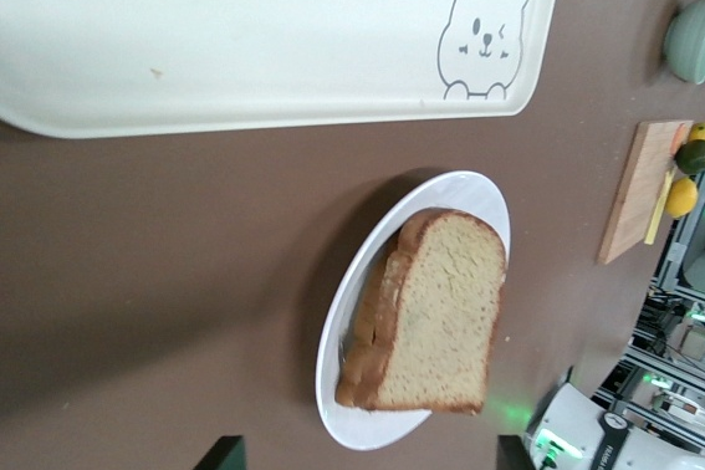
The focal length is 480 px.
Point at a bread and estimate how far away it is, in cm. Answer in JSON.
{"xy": [418, 354], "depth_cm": 32.1}
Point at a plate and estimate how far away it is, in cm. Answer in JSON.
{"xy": [470, 193], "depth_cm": 35.5}
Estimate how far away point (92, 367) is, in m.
0.21
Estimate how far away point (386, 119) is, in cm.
29.6
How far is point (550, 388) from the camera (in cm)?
88.0
